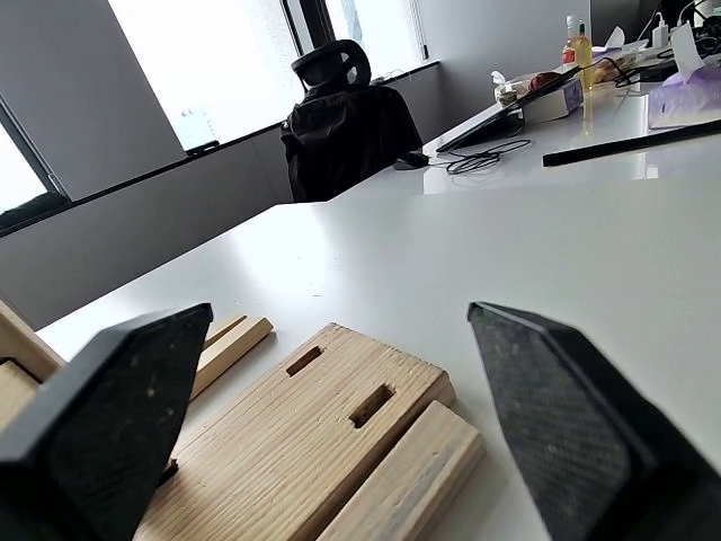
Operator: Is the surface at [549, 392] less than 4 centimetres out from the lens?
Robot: No.
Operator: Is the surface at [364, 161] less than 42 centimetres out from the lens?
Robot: No.
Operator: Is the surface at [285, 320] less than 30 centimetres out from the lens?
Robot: No.
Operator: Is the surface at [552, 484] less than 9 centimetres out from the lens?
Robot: Yes.
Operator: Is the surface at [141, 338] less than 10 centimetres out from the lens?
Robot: Yes.
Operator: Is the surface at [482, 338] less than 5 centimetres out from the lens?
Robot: No.
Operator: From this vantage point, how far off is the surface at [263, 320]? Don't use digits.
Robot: Thirty-nine centimetres.
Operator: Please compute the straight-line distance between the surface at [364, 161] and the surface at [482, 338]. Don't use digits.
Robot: One hundred two centimetres.
